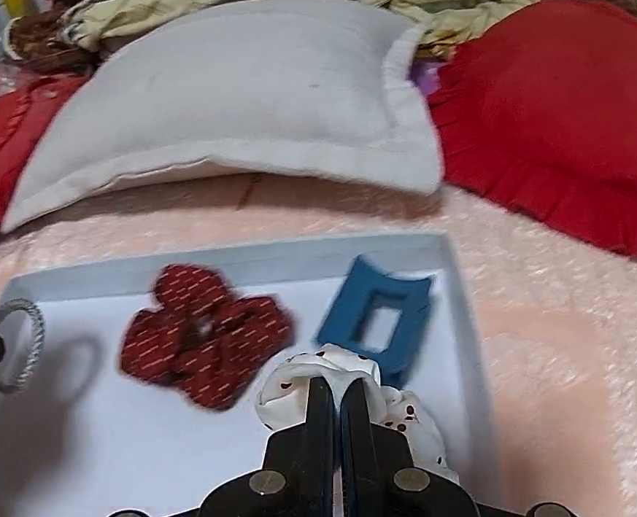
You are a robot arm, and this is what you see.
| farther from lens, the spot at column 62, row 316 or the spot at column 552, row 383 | spot at column 62, row 316 |
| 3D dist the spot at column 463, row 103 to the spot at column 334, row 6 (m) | 0.169 |
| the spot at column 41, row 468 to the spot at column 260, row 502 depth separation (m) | 0.153 |
